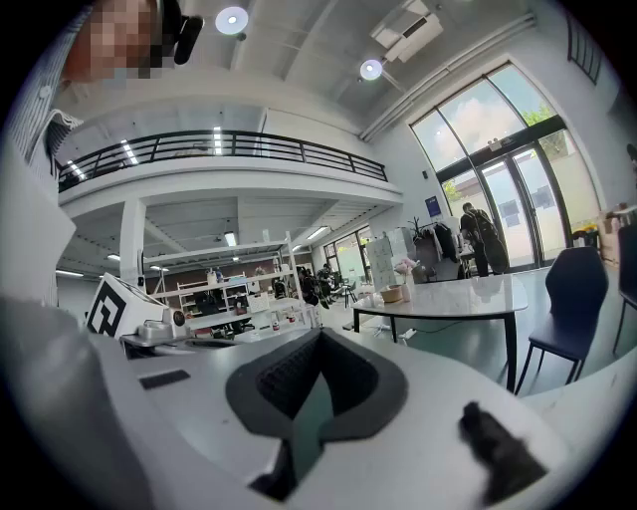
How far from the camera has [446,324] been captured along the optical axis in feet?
5.340

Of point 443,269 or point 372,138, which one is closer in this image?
point 443,269

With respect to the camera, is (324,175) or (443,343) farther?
(324,175)

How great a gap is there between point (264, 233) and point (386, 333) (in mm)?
2285

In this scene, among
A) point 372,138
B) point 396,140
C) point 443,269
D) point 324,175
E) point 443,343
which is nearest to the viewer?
point 443,343

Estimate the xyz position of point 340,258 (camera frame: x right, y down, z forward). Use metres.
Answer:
(0.812, 0.179, 5.778)

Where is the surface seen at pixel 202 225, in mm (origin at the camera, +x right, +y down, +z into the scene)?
(-2814, -678, 3042)

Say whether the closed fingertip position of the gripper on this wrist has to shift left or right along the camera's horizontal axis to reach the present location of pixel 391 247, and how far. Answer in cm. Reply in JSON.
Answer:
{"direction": "right", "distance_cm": 198.8}

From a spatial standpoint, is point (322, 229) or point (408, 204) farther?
point (322, 229)

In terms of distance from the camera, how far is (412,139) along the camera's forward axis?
10.428 ft

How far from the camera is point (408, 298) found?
3.076 ft

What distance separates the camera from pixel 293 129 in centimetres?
301.2

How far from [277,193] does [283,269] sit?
122.5 centimetres

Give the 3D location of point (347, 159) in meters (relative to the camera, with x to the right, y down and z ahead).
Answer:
(0.691, -2.330, 3.343)

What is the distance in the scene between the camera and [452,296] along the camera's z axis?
0.771 metres

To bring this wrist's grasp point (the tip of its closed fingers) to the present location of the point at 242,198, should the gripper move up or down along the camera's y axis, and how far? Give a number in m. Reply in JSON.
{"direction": "up", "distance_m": 0.971}

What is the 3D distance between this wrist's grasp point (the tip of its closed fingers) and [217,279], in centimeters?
213.8

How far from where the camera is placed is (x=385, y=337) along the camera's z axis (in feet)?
6.084

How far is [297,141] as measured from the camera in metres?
2.723

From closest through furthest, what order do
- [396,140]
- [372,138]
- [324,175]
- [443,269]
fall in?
[324,175] → [443,269] → [396,140] → [372,138]

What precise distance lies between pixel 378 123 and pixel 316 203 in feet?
10.646

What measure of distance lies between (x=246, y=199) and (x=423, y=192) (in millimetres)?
4184

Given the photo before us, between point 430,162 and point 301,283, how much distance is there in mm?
4476

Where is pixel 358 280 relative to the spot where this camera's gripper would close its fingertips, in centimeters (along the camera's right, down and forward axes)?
(149.6, 96.4, 550.7)

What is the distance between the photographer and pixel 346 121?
11.786ft

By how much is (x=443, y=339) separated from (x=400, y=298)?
3.732ft

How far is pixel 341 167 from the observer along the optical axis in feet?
10.878
